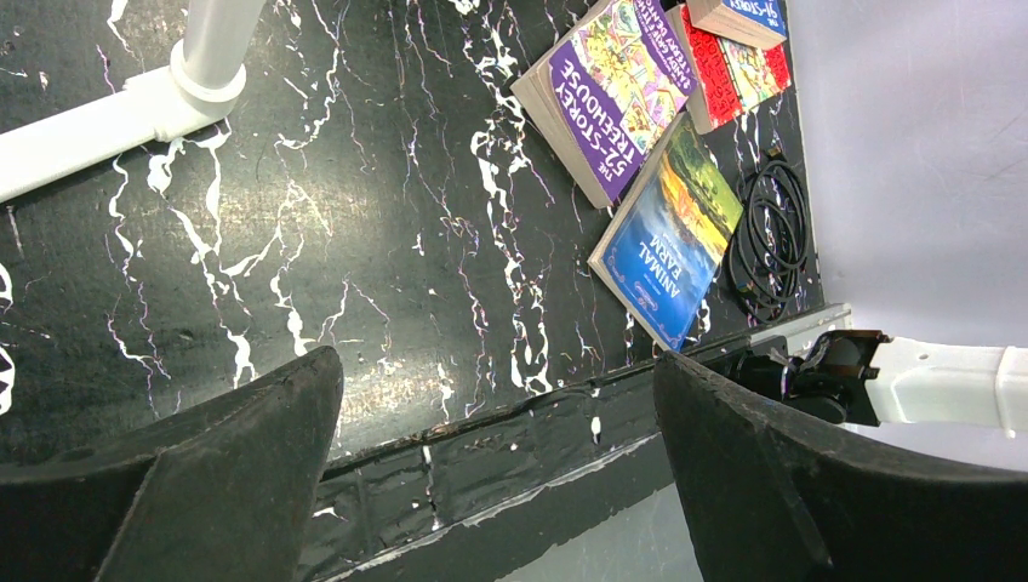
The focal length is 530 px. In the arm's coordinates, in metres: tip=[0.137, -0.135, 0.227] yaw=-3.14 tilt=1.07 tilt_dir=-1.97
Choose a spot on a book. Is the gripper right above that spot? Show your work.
Book: at (601, 93)
Where the gripper would land: (297, 342)
Error right in the image ~ 0.239 m
Error up in the image ~ 0.213 m
Image right, in the arm's axes = (cos(yaw), sin(yaw)) = (cos(-3.14), sin(-3.14)) = (-1.000, -0.002)
Image up, in the arm's axes = (-sin(yaw), cos(yaw)) = (0.002, -1.000)
Move = error right * image right + error up * image up = 0.239 * (-1.000, -0.002) + 0.213 * (0.002, -1.000) = (-0.239, -0.213) m
Target = tip + move = (0.137, -0.135) + (-0.239, -0.213) = (-0.102, -0.348) m
Length of the move = sqrt((-0.239)**2 + (-0.213)**2) = 0.320 m
Lined up (within 0.02 m)? 0.320 >= 0.02, so no
